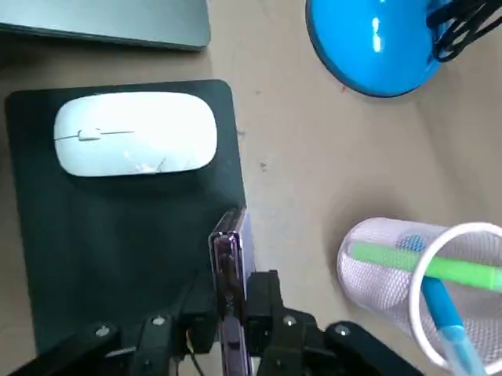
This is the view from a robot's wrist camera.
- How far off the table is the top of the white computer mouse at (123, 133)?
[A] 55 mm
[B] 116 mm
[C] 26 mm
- C
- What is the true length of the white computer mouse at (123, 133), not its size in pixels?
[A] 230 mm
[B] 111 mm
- B
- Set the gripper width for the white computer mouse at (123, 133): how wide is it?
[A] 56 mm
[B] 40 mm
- A
